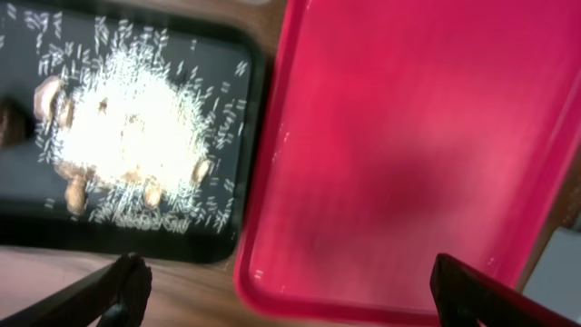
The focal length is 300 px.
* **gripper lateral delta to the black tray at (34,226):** left by 21.2 centimeters
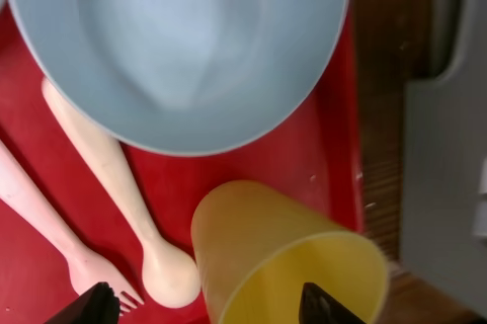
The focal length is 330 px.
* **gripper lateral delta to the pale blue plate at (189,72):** left by 0.9 centimeters
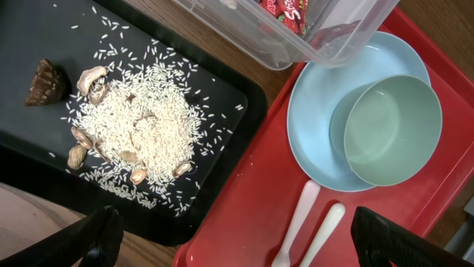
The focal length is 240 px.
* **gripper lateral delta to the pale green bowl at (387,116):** right by 18.8 centimeters
